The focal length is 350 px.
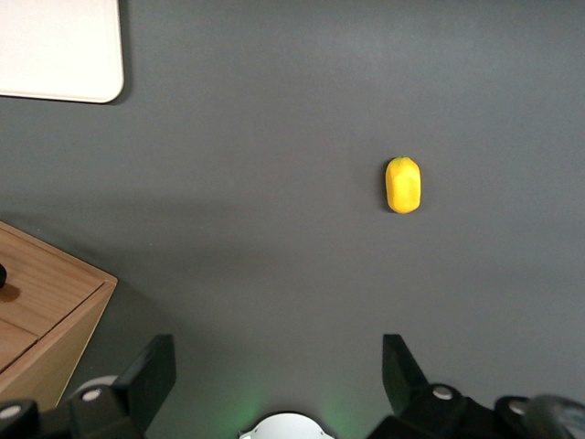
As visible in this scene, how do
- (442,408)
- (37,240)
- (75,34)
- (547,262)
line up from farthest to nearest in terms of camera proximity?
1. (547,262)
2. (37,240)
3. (75,34)
4. (442,408)

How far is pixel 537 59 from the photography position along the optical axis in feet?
1.573

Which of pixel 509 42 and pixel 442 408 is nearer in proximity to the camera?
pixel 442 408

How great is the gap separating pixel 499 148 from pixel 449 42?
16.9cm

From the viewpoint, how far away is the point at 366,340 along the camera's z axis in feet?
1.994

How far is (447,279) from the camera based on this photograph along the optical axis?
1.891 ft

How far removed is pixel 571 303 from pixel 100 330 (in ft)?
2.634

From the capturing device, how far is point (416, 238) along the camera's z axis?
0.554 metres

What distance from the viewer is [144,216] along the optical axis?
0.531m

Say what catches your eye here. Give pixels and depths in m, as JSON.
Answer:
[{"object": "tray", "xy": [81, 55], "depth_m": 0.462}]

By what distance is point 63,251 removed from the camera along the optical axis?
54.3cm

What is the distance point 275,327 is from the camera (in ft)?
1.953

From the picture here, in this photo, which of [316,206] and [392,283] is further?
[392,283]

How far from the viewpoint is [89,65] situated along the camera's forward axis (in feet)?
1.526

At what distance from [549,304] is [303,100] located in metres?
0.536

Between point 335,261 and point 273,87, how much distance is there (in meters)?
0.276

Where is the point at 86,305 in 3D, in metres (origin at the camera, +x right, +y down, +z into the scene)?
(-0.291, 0.118, 0.483)

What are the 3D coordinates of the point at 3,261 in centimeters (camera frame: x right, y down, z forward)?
(-39.3, 5.5, 46.7)
